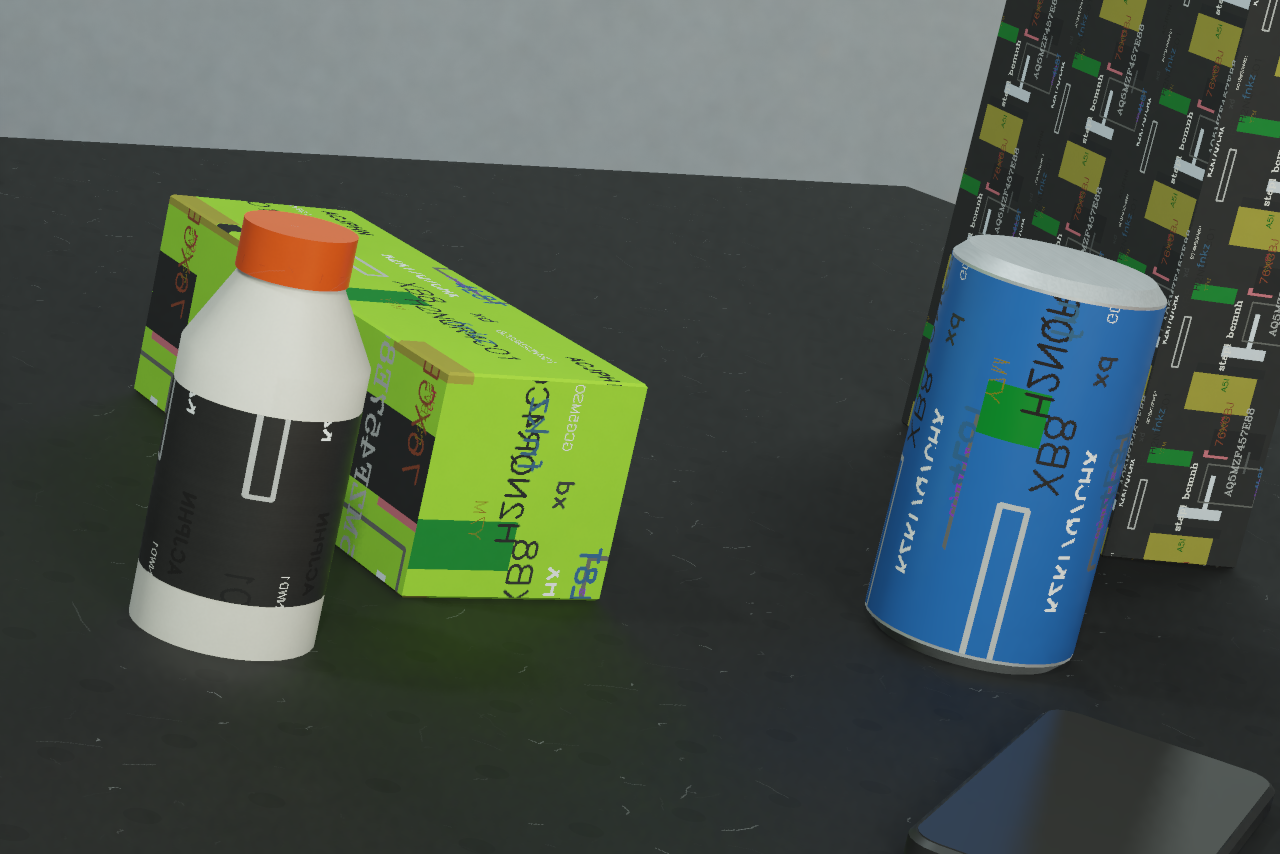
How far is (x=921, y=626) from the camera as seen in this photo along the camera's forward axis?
96.6cm

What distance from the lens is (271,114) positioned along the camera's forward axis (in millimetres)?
3991

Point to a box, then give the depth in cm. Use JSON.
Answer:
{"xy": [445, 417], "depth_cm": 89.9}

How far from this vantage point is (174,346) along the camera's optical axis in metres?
1.036

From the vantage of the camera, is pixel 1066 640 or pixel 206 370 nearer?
pixel 206 370

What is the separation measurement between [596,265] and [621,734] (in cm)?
60.5

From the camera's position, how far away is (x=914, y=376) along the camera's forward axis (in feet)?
4.118

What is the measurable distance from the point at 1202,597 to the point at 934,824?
328mm

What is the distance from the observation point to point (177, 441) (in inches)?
32.53

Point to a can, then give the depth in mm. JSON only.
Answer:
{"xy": [1014, 453], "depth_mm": 947}

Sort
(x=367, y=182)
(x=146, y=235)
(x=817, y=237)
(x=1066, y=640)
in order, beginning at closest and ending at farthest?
(x=1066, y=640), (x=146, y=235), (x=367, y=182), (x=817, y=237)

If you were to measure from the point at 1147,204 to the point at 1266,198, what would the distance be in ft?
0.137

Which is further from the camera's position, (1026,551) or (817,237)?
(817,237)

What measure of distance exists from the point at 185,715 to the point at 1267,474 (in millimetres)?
650

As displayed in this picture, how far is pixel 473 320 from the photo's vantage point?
963 millimetres

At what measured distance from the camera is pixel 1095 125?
3.799ft

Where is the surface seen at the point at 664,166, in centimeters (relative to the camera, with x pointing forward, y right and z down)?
(392.7, 3.0, -31.9)

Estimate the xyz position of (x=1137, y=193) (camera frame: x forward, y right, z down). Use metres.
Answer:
(1.130, 0.175, -0.082)

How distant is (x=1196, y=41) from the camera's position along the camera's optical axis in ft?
3.631
